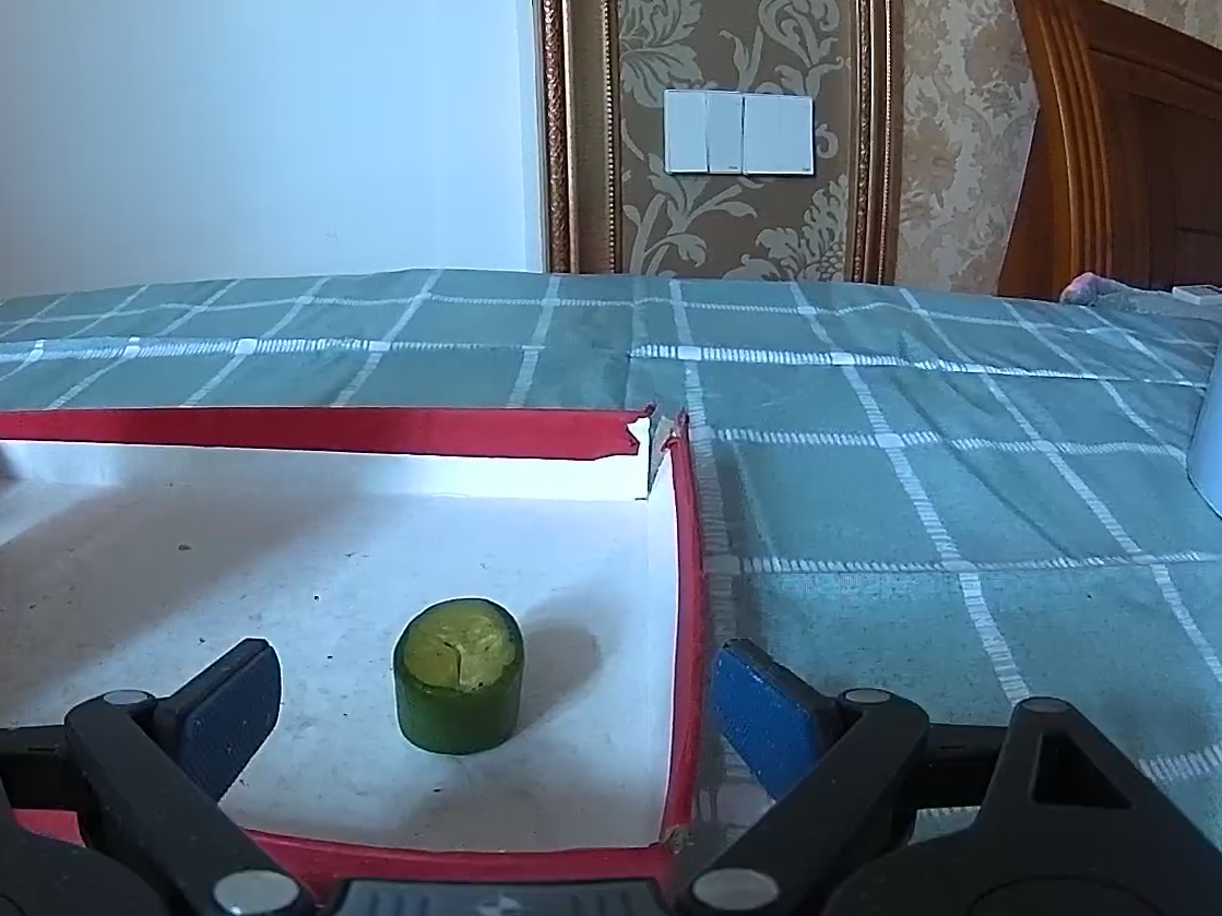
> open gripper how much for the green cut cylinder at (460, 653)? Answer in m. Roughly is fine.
0.03 m
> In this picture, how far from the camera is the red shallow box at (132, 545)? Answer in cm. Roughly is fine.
29 cm
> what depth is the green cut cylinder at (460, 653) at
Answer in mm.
191 mm
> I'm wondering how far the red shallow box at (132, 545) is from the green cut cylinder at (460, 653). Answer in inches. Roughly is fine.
6 in
